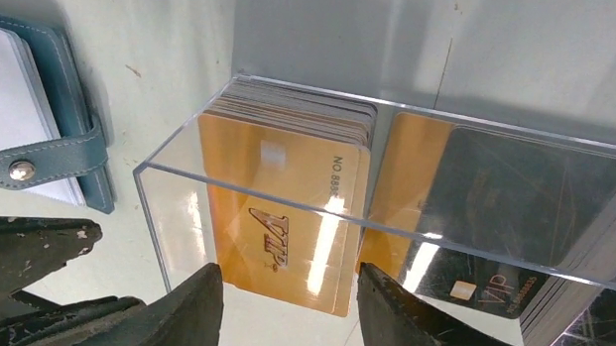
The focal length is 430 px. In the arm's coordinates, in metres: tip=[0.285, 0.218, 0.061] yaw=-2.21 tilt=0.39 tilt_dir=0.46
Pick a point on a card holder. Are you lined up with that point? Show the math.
Card holder: pixel (69, 157)
Going straight down, the gripper lands at: (303, 242)
Error right in the picture ≈ -0.112 m
Error up in the picture ≈ 0.009 m
Picture right, in the arm's axes = (cos(yaw), sin(yaw)) = (cos(-2.21), sin(-2.21)) = (-0.597, -0.803)
Picture up, in the arm's axes = (-sin(yaw), cos(yaw)) = (0.803, -0.597)
Move = error right × picture right + error up × picture up = -0.112 × (-0.597, -0.803) + 0.009 × (0.803, -0.597) = (0.074, 0.085) m
New position = tip + move = (0.285, 0.218) + (0.074, 0.085) = (0.359, 0.303) m
Distance to move = √(0.074² + 0.085²) = 0.113 m
Lined up (within 0.02 m)? 0.113 ≥ 0.02, so no
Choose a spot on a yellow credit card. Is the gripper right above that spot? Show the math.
Yellow credit card: pixel (286, 246)
Going straight down, the gripper lands at: (303, 242)
Error right in the picture ≈ -0.007 m
Error up in the picture ≈ -0.004 m
Picture right, in the arm's axes = (cos(yaw), sin(yaw)) = (cos(-2.21), sin(-2.21)) = (-0.597, -0.803)
Picture up, in the arm's axes = (-sin(yaw), cos(yaw)) = (0.803, -0.597)
Move = error right × picture right + error up × picture up = -0.007 × (-0.597, -0.803) + (-0.004) × (0.803, -0.597) = (0.001, 0.008) m
New position = tip + move = (0.285, 0.218) + (0.001, 0.008) = (0.286, 0.226) m
Distance to move = √(0.001² + 0.008²) = 0.008 m
Lined up (within 0.02 m)? 0.008 < 0.02, so yes
